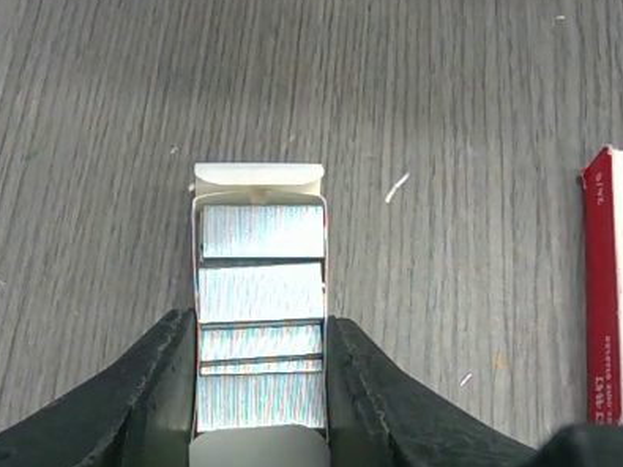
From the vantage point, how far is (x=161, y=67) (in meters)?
0.18

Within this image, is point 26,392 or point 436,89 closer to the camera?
point 26,392

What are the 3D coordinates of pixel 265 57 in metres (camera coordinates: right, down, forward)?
(-0.013, -0.047, 0.184)

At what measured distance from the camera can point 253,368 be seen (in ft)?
0.46

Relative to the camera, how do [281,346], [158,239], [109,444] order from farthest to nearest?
[158,239], [281,346], [109,444]

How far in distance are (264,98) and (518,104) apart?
2.59 inches

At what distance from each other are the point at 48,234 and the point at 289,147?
0.209 ft

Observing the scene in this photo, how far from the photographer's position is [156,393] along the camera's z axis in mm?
95

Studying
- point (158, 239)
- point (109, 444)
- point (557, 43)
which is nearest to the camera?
point (109, 444)

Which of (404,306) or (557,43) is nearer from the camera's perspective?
(404,306)

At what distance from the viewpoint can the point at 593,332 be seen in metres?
0.15

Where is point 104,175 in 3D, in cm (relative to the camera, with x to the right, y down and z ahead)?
(-5.2, -1.5, 17.0)

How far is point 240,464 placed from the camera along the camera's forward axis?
134 millimetres

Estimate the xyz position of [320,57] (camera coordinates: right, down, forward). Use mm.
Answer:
(2, -47, 185)

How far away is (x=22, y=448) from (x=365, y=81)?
0.442 ft

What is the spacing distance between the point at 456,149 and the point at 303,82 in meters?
0.04

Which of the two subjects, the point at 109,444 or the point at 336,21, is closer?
the point at 109,444

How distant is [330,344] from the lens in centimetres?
13.0

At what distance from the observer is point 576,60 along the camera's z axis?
7.31 inches

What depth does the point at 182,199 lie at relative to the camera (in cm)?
16.8

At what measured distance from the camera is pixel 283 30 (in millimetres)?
188
